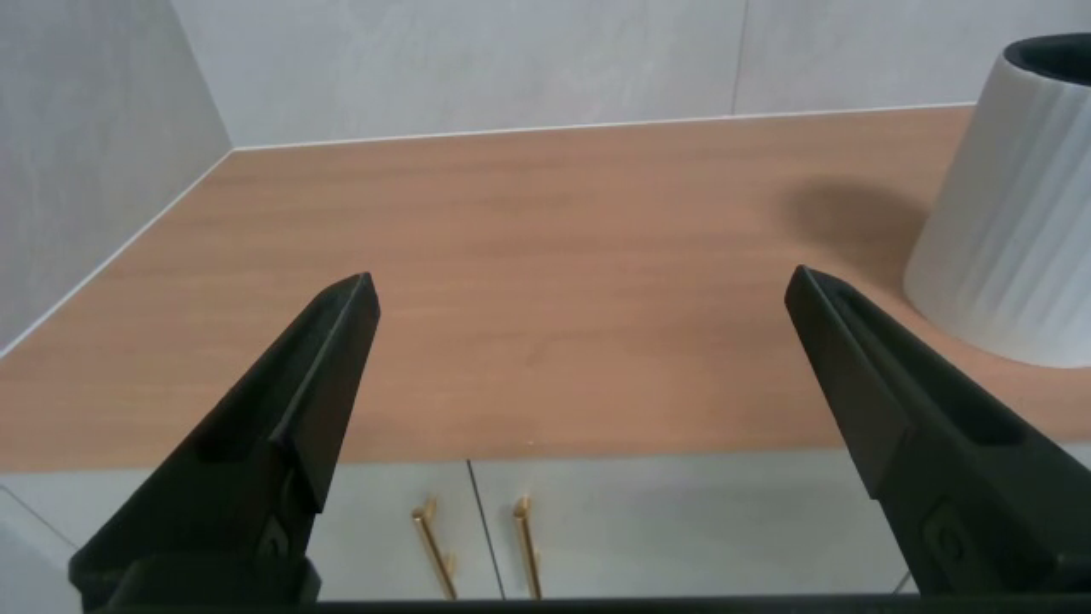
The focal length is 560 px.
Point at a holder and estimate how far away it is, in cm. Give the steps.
Location: (1015, 205)
Edge pixels: (997, 58), (997, 353)
Span in the image = 353 - 58 = 295 px
True span ≈ 21.9 cm
Depth = focal length × true span / span in the image = 560 × 21.9 / 295 = 41.6 cm
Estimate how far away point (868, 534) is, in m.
0.49
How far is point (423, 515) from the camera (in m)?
0.43
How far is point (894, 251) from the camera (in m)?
0.56
